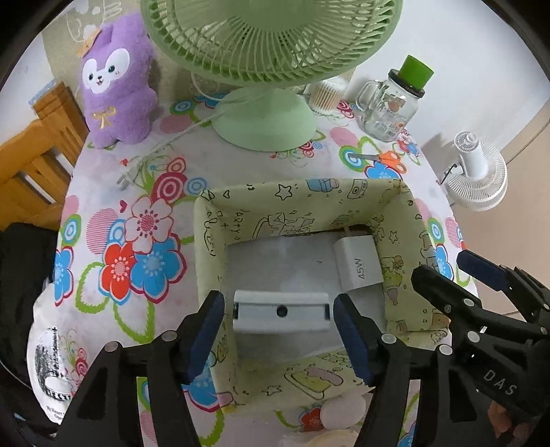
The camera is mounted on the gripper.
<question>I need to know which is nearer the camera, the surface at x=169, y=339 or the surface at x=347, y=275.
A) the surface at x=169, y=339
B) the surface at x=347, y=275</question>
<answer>A</answer>
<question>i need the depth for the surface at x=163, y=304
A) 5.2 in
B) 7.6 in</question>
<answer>B</answer>
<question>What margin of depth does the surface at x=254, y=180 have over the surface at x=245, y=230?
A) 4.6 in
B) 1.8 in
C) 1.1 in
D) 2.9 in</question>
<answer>D</answer>
